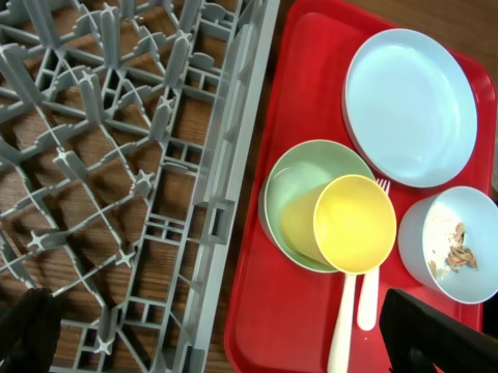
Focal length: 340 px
Does the end effector have to travel left to line up with the thin white utensil at (366, 317)? Nope.
Tell me the sideways offset of the yellow cup at (338, 224) relative to the end effector. Use mm. Roughly is fine. Right: 113 mm.
As viewed from the wrist camera, by how much is the thin white utensil at (366, 317) above or below the gripper's line in mm? Roughly is fine. Down: 200 mm.
